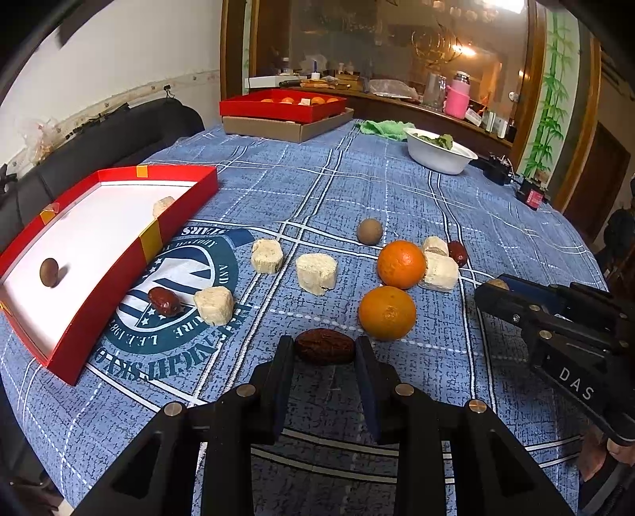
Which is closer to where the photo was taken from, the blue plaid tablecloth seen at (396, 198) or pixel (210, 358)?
Comparing how far the blue plaid tablecloth seen at (396, 198) and pixel (210, 358) are from the camera, the nearer is pixel (210, 358).

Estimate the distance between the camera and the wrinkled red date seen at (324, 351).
From where the picture was taken, the wrinkled red date seen at (324, 351) is about 0.114 m away.

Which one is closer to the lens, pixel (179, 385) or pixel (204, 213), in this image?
Pixel (179, 385) and pixel (204, 213) differ in depth, and the closer of them is pixel (179, 385).

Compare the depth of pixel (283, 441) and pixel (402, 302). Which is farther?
Between pixel (402, 302) and pixel (283, 441), the one that lies farther from the camera is pixel (402, 302).

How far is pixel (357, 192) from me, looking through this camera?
The estimated depth of pixel (357, 192) from the camera is 0.268 m.

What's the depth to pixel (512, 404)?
The distance from the camera to pixel (512, 404) is 0.107 m.

